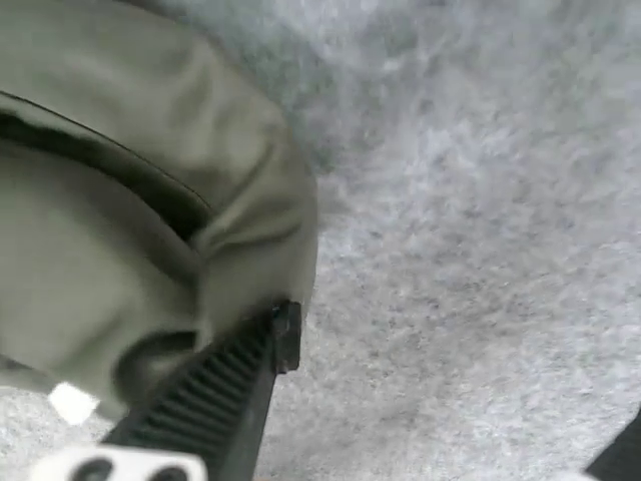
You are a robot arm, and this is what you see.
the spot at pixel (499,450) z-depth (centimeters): 24.6
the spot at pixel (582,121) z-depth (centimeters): 15.1
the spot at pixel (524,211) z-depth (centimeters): 17.0
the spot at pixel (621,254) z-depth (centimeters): 17.6
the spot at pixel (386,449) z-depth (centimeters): 25.1
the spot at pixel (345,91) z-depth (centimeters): 15.1
